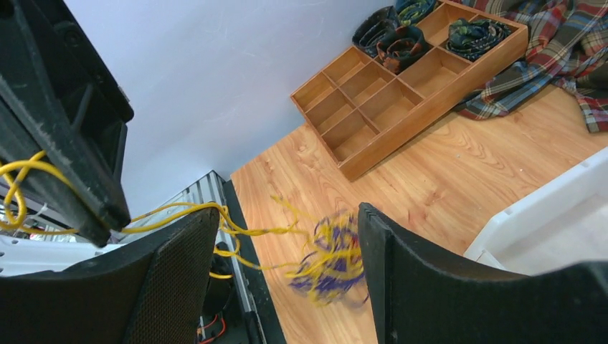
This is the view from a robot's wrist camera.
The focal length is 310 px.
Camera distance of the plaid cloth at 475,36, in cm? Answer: roughly 47.3 cm
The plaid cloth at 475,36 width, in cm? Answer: roughly 7.2 cm
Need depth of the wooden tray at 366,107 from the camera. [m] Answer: roughly 0.549 m
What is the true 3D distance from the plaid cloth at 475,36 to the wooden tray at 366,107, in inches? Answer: roughly 7.8 in
